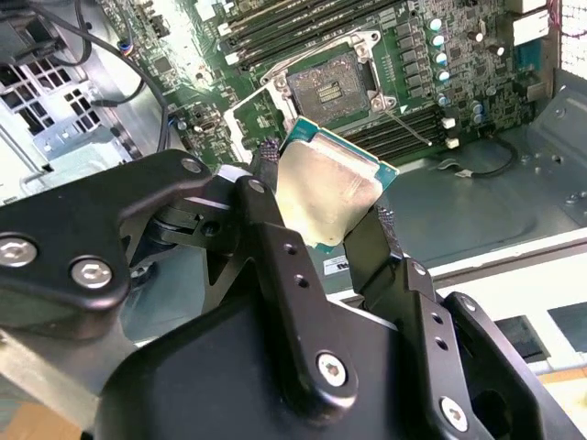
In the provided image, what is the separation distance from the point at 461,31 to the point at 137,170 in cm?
28.9

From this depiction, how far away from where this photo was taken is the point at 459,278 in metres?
0.23

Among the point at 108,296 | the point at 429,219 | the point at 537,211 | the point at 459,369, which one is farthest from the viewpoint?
the point at 429,219

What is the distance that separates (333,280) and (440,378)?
19.2 centimetres

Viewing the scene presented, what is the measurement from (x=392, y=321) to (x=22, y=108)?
0.959ft

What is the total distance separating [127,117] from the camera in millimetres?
344

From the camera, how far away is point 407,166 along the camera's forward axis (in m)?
0.35

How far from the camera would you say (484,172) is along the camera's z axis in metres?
0.29

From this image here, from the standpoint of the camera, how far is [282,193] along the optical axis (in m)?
0.15

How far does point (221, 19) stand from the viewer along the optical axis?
0.28 meters

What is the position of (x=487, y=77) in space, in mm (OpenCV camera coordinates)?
(163, -117, 300)

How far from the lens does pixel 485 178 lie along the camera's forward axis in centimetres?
29.3

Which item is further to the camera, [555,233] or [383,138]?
[383,138]

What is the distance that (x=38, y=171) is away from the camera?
271 millimetres

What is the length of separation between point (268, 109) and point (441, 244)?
7.18 inches

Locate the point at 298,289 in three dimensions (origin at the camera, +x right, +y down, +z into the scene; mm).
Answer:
(1, 15, 76)

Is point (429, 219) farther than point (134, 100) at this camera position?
No

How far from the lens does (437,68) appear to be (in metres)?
0.30

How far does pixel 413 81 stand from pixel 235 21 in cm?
15.0

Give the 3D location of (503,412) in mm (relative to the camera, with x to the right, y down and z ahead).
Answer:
(51, 47, 87)

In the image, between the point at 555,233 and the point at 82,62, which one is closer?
the point at 555,233

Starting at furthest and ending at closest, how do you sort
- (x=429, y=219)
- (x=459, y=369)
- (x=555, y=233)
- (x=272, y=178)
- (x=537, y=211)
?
(x=429, y=219)
(x=537, y=211)
(x=555, y=233)
(x=272, y=178)
(x=459, y=369)

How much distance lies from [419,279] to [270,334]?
0.204 ft
